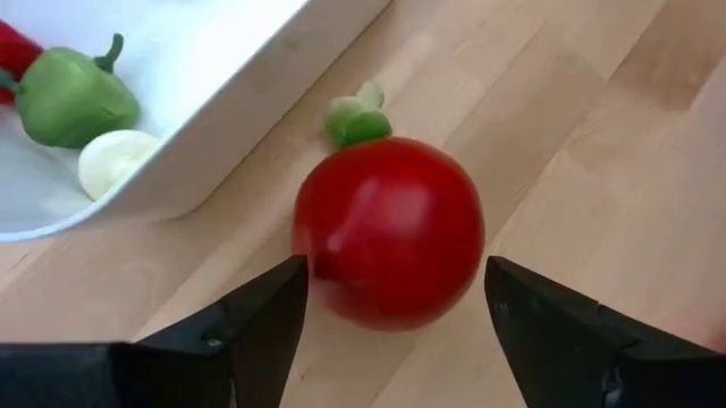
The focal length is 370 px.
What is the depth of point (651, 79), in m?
0.204
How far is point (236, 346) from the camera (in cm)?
6.1
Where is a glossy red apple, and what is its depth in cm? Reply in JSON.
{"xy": [389, 230], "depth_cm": 10.4}
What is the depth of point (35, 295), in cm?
14.0
